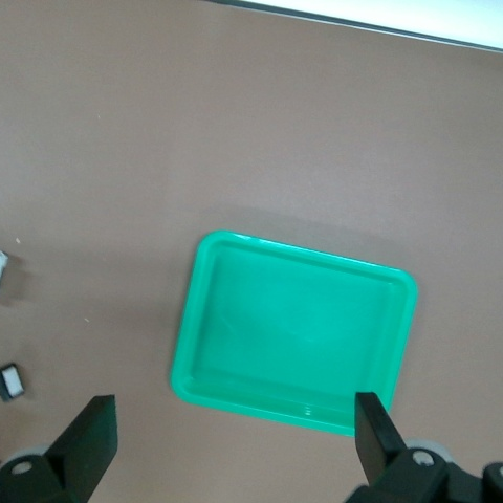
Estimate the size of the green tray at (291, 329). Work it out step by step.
Actual span ≈ 33.1 cm
Edge pixels: (184, 311), (400, 359)
Span in the image = √((400 - 184)² + (359 - 311)²) = 221 px
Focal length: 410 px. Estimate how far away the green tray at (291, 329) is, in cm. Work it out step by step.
Distance from the camera = focal length · actual span / span in the image = 410 · 33.1 / 221 = 61.4 cm
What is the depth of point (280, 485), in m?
0.64
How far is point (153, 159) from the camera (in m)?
0.61
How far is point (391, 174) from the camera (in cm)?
61.5
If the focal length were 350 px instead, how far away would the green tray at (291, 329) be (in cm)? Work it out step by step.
Distance from the camera = focal length · actual span / span in the image = 350 · 33.1 / 221 = 52.4 cm
